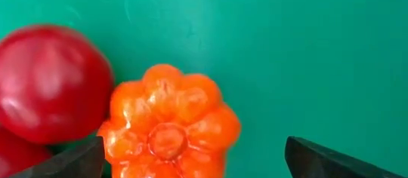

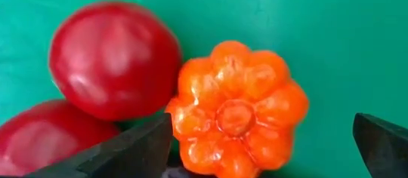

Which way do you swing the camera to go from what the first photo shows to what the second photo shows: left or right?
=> Left
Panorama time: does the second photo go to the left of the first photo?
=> Yes
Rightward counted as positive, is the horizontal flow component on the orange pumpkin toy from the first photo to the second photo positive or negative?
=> Positive
